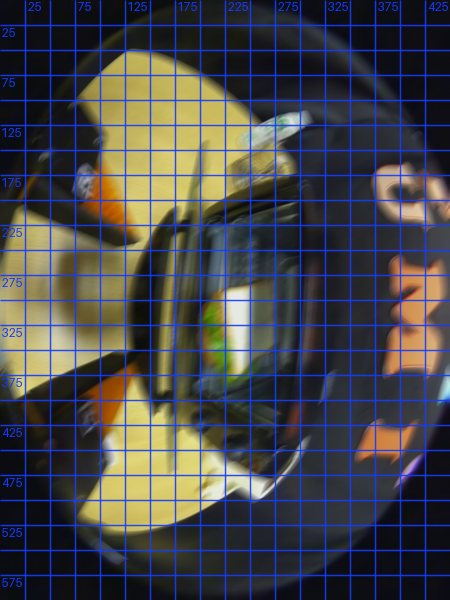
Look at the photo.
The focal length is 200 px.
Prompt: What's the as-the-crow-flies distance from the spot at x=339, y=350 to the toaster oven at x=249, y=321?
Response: 487 millimetres

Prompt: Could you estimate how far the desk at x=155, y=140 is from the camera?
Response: 211 millimetres

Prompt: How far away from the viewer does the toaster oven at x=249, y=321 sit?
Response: 216 millimetres

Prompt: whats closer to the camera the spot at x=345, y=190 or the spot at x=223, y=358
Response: the spot at x=223, y=358

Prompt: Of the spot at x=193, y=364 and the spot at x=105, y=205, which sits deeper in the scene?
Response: the spot at x=193, y=364

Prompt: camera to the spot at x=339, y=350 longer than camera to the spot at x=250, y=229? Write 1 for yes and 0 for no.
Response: 1

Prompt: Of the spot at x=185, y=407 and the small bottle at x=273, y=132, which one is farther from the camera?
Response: the small bottle at x=273, y=132

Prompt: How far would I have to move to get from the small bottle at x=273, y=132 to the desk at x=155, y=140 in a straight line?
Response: 260 millimetres

